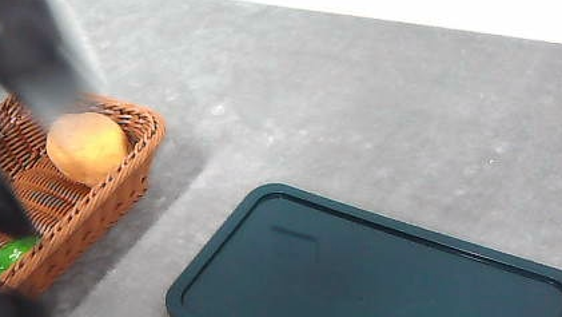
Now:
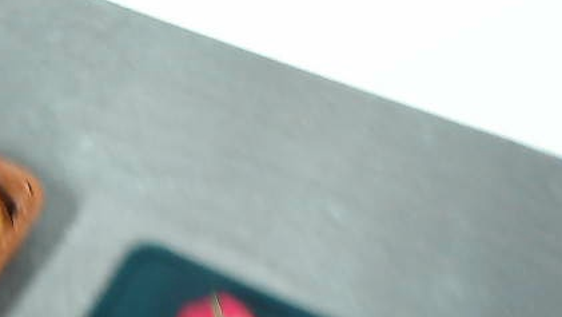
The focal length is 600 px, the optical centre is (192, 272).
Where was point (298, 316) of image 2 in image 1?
[449, 246]
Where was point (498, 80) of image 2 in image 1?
out of view
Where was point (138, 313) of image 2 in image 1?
[257, 247]
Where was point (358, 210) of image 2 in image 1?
[527, 144]
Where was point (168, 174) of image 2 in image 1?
[300, 127]
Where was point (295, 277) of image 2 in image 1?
[446, 211]
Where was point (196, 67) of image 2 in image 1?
[336, 39]
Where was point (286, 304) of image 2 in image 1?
[434, 235]
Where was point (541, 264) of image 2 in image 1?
out of view
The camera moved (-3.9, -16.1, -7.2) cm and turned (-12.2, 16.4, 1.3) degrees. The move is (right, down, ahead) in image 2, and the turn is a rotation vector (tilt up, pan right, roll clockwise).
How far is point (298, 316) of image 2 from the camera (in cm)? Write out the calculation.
Match in image 1: (449, 246)
Lens distortion: small
With the camera's turn undone = (449, 246) rotated by (12.2, -16.4, -1.3) degrees = (266, 117)
Parallax in y = 117 - 316 = -199 px
Pixels from centre = 117 - 272 = -155 px
Depth = (focal length * move down - pixels from centre * move ahead) / parallax = (600 * (-16.1) - (-155) * (-7.2)) / (-199) = (-9660 - 1116) / (-199) = -10776 / (-199) = 54.2 cm
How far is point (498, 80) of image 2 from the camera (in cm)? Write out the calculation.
Match in image 1: out of view, so can't triangulate
Depth ≈ 60.2 cm
